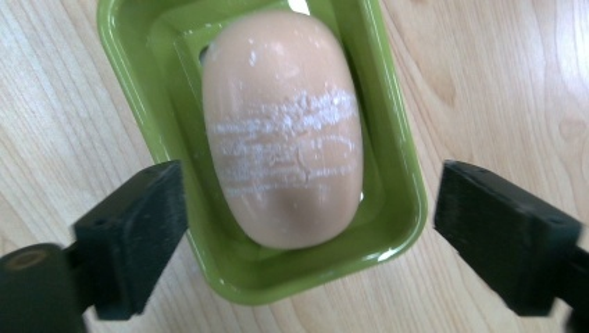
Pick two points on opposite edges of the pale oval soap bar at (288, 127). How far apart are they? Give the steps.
Actual span ≈ 5.6 cm
Edges: (208, 144), (358, 114)
Span in the image = √((358 − 208)² + (144 − 114)²) = 153 px
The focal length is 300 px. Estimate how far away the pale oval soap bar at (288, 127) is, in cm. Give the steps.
Distance = focal length × actual span / span in the image = 300 × 5.6 / 153 = 11.0 cm
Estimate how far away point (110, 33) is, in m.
0.097
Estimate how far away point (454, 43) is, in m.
0.145
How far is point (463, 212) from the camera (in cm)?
7.7
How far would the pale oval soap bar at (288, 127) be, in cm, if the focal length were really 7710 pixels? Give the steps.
Distance = focal length × actual span / span in the image = 7710 × 5.6 / 153 = 282.2 cm
